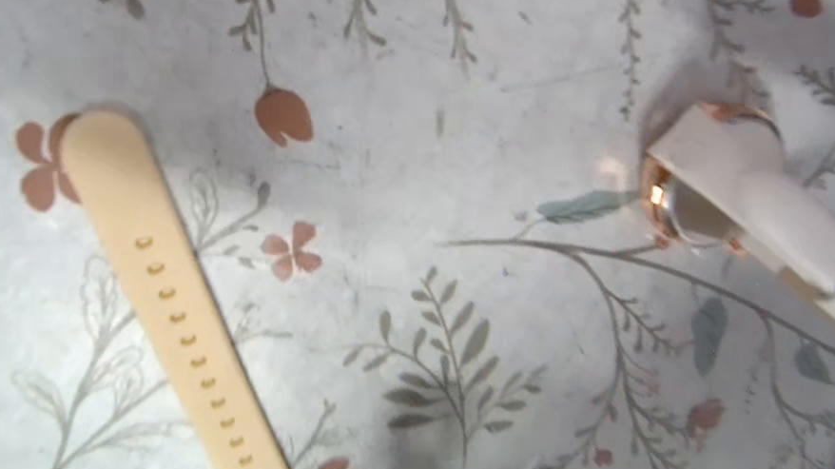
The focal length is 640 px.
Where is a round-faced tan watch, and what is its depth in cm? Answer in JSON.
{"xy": [108, 161], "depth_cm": 11.2}
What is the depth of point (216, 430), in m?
0.138
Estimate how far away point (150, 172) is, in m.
0.115
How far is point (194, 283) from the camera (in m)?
0.124
